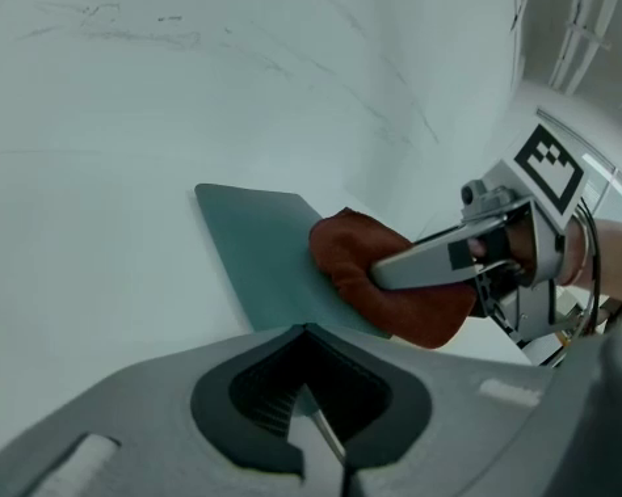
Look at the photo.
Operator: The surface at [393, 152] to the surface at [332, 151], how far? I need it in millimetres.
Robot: ~262 mm
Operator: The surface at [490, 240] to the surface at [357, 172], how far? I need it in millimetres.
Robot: ~444 mm
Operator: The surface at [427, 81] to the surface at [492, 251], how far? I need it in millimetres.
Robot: ~582 mm
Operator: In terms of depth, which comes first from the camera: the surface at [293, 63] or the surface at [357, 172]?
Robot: the surface at [293, 63]
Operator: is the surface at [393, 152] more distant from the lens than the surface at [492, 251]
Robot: yes
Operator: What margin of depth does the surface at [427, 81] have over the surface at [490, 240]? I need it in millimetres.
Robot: ~286 mm
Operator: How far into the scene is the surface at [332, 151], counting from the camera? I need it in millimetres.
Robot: ~397 mm
